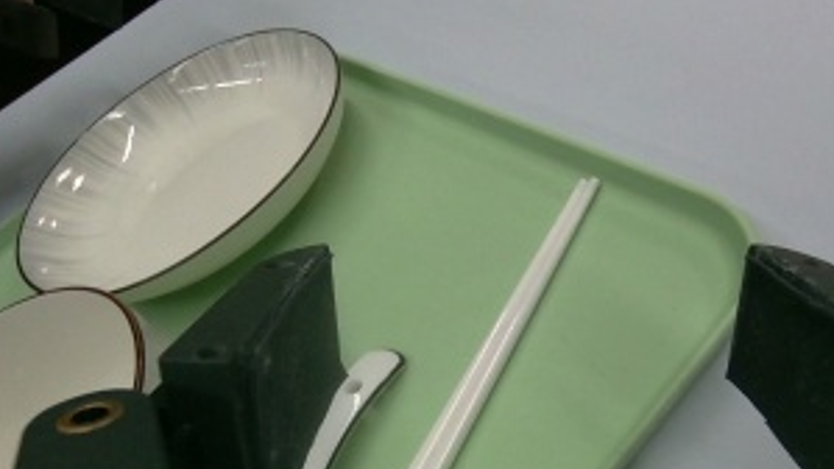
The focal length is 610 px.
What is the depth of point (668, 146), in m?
0.237
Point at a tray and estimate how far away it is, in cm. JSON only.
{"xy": [433, 202], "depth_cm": 25.8}
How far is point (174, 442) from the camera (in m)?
0.073
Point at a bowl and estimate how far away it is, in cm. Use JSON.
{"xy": [177, 180], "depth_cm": 34.2}
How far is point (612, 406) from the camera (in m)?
0.181
